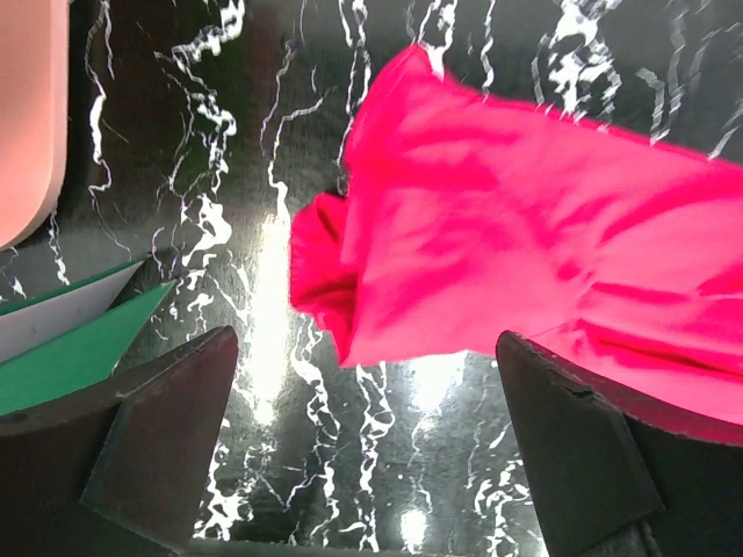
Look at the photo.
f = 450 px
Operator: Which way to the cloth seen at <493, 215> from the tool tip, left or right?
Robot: My answer: right.
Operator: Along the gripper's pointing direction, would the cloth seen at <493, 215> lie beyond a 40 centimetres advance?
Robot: No
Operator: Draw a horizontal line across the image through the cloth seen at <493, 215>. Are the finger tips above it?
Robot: No.
